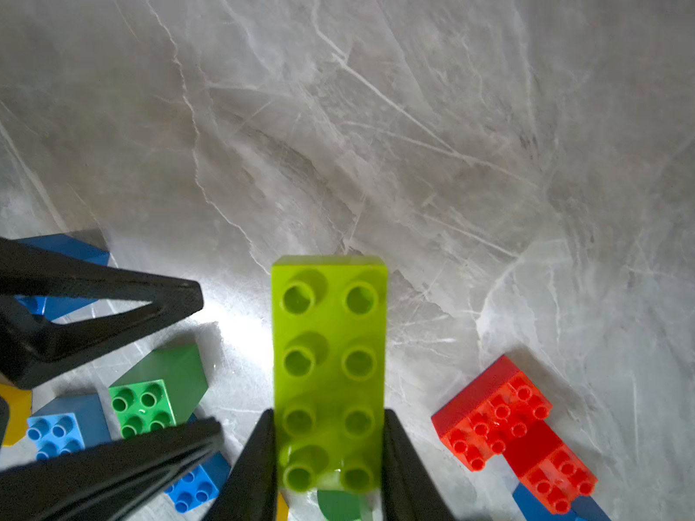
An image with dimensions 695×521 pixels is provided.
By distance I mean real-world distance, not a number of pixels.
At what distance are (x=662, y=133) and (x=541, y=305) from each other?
11.0 cm

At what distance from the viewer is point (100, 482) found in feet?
0.207

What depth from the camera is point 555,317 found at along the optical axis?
0.642ft

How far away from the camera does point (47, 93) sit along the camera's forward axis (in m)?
0.155

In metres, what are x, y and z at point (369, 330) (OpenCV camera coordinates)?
(0.006, 0.018, 0.079)

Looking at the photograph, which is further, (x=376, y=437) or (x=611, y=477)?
(x=611, y=477)

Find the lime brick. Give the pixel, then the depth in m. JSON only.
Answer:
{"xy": [329, 334], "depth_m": 0.079}

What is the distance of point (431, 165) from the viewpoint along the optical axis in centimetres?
17.4

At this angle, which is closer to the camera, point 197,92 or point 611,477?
point 197,92

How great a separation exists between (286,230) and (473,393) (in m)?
0.153

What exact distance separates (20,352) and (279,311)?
103 millimetres

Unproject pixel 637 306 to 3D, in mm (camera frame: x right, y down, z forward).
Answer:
(181, 27, 197)

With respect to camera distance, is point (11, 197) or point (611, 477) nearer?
point (11, 197)

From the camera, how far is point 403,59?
0.534 feet

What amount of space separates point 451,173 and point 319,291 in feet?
0.430

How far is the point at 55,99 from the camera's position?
0.156m

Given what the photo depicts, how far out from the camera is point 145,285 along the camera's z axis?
0.337 ft

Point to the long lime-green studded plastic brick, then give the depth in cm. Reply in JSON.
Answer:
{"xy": [329, 361], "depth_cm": 7.9}

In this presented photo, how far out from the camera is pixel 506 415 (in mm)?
180
